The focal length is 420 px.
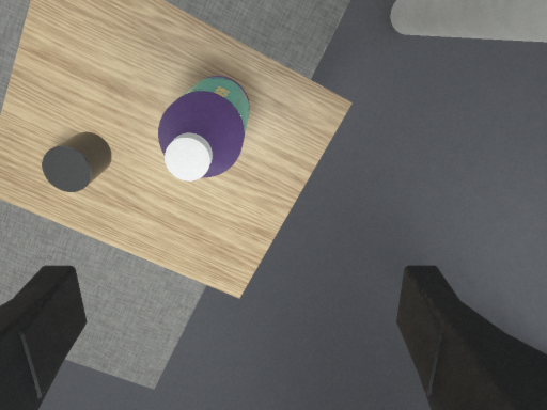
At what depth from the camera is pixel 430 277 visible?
0.11 meters

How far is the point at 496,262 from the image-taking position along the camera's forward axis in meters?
1.24

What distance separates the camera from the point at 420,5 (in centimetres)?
79.0

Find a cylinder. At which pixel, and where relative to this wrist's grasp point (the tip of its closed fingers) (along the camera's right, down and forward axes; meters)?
[76,161], offset (-0.188, -0.069, 0.300)

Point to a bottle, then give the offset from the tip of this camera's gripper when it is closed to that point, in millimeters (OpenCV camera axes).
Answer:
(204, 127), offset (-40, -81, 181)

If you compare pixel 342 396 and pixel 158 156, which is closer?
pixel 158 156

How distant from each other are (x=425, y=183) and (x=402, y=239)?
0.587ft

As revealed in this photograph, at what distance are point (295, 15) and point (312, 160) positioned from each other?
155 mm

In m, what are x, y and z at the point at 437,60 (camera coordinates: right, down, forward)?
(0.399, -0.352, 1.020)

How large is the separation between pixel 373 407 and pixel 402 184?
32.76 inches

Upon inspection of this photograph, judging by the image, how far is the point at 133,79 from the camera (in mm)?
449

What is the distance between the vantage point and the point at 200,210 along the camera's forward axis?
1.673ft

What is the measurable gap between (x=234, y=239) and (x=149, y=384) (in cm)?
27.6

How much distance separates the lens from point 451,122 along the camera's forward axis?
3.541ft

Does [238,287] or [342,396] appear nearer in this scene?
[238,287]

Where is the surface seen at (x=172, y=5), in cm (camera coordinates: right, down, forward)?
(-10.2, -20.0, 42.2)

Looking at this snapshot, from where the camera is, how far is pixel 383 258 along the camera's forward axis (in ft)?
4.05

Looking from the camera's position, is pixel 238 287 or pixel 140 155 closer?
pixel 140 155

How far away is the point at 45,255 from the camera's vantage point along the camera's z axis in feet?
1.75
